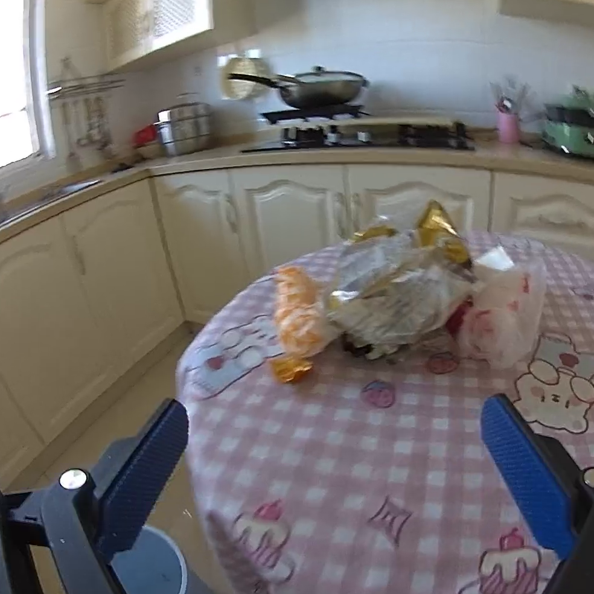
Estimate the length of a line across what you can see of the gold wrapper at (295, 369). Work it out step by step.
True span ≈ 3.5 cm
Opposite edges: (270, 369), (311, 369)
Apparent span = 311 − 270 = 41 px
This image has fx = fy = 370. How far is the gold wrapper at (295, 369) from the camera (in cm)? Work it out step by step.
Distance = focal length × true span / apparent span = 370 × 3.5 / 41 = 31.6 cm
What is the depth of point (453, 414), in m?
0.25
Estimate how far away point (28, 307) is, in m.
0.87
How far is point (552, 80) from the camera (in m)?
1.08
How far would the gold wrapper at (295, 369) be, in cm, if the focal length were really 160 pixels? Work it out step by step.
Distance = focal length × true span / apparent span = 160 × 3.5 / 41 = 13.7 cm
